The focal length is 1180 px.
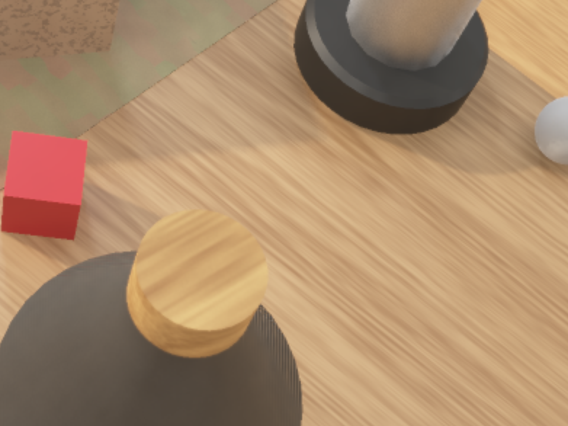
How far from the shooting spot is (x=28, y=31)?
0.63 meters

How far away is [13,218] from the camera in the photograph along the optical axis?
22.96 inches

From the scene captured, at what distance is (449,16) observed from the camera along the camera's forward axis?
0.63m

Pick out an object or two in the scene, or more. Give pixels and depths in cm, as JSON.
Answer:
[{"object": "cube", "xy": [44, 185], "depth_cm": 57.1}, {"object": "bottle", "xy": [137, 415], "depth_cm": 28.3}]

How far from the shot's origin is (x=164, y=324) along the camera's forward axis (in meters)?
0.26
